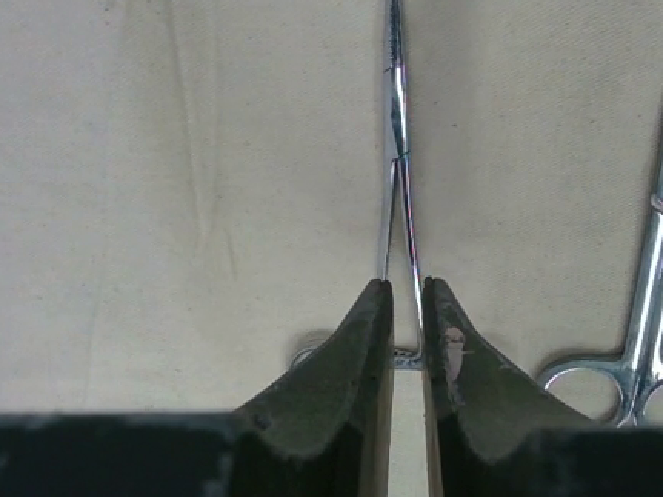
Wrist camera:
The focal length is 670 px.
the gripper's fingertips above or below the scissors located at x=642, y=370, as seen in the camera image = Above.
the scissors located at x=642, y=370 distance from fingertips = 69 mm.
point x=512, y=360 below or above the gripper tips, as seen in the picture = Below.
